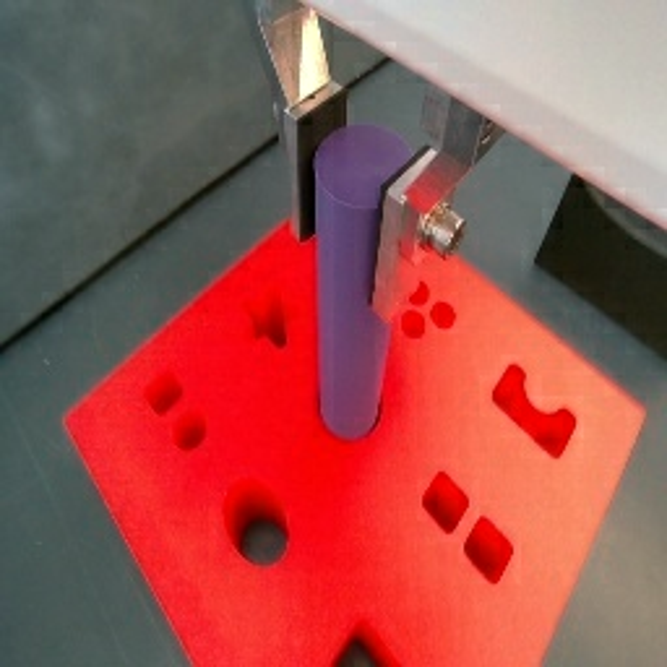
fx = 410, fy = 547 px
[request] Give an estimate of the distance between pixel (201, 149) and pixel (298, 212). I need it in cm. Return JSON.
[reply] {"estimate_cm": 27.0}
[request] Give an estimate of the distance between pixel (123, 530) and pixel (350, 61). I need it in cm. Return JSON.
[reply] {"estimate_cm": 41.4}
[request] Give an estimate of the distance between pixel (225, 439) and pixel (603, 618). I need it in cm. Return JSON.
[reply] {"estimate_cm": 21.3}
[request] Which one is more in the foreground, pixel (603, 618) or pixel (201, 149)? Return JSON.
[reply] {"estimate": "pixel (603, 618)"}
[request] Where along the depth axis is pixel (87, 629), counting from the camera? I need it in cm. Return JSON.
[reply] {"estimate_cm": 21.7}
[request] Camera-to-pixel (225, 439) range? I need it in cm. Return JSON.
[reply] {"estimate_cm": 21.4}
